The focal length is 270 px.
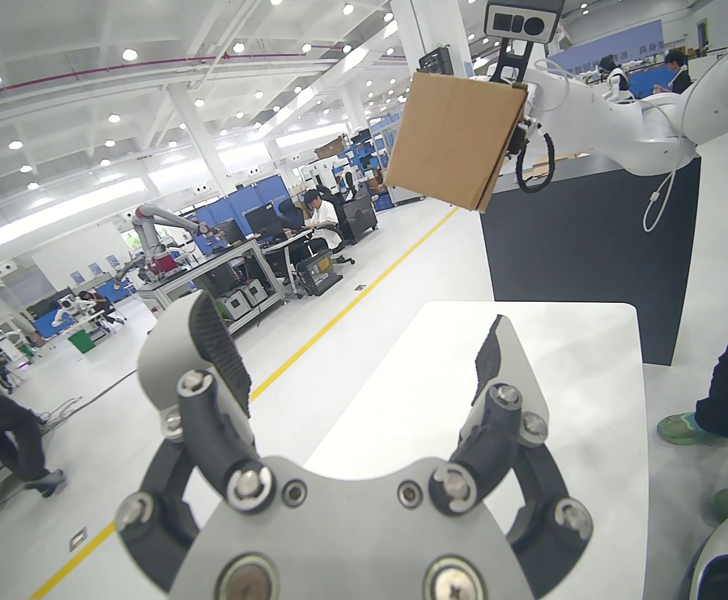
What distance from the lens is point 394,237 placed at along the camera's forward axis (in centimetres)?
421.4

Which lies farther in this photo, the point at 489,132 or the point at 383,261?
the point at 383,261

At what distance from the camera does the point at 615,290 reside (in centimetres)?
107.7

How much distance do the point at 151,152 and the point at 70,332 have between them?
4421 mm

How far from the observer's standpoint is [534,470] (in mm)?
72

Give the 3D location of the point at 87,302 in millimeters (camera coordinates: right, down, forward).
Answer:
(-5620, -25, 5397)

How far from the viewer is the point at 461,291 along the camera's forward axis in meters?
2.231

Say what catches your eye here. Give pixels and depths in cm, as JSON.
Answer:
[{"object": "black cabinet", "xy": [569, 244], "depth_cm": 107.9}]

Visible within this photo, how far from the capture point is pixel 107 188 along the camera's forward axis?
236.12 inches

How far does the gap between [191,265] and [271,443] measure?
8.057 ft

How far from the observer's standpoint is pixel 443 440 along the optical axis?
0.553 metres

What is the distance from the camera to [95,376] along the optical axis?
3871 millimetres

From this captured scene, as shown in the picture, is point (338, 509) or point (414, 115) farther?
point (414, 115)

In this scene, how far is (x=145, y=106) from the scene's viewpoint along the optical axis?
5.276 metres

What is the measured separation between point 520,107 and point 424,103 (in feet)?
0.209

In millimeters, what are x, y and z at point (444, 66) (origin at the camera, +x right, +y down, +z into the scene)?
(1525, -4064, 4438)

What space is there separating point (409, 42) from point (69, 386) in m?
8.104

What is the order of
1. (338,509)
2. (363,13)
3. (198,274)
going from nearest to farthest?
(338,509) < (198,274) < (363,13)
